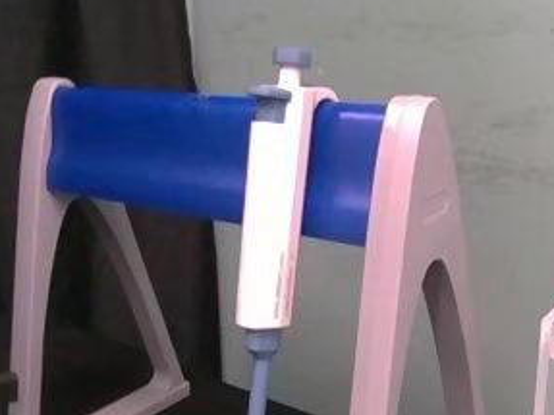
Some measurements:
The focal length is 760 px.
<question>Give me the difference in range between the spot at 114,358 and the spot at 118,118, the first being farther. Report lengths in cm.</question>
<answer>24.6 cm.</answer>
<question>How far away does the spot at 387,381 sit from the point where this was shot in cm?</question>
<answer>35.5 cm.</answer>
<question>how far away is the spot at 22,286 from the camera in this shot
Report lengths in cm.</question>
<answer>53.8 cm.</answer>
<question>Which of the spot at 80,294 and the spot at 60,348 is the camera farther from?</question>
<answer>The spot at 80,294.</answer>
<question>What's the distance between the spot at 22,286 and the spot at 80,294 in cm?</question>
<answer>43.0 cm.</answer>
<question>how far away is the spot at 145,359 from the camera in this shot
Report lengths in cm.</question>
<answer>71.9 cm.</answer>
